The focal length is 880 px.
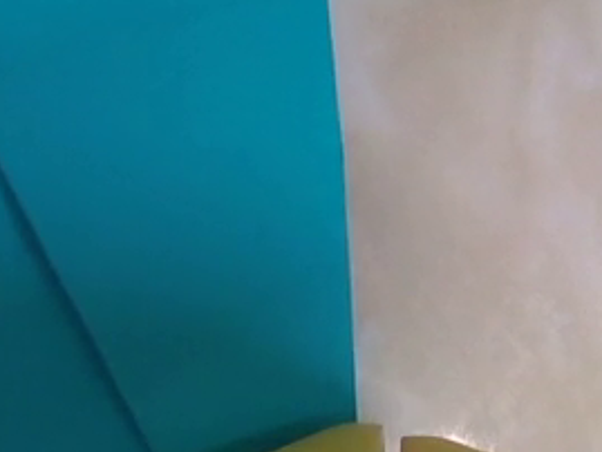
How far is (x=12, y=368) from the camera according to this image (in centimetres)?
8.1

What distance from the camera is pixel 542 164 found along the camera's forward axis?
0.11m

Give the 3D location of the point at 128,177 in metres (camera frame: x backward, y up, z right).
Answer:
(-0.085, 0.005, -0.016)

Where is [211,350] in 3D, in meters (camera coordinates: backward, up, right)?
(-0.089, -0.012, -0.009)

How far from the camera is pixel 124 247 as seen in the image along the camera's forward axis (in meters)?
0.09

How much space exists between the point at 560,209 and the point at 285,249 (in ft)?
0.13

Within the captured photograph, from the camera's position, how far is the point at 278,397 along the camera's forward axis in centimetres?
9.2

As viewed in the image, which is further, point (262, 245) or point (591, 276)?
point (591, 276)

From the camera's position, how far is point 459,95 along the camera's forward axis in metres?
0.10

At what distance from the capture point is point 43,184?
8.1cm

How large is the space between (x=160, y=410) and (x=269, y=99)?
0.106 ft

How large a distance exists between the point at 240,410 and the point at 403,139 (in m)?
0.04

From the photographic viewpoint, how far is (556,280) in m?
0.11

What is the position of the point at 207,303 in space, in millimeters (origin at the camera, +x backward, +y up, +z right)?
(-88, -7, -9)

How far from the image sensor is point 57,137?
8.2cm

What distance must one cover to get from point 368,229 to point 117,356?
3.0cm

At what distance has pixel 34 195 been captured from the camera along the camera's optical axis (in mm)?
81

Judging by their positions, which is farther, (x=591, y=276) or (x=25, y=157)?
(x=591, y=276)
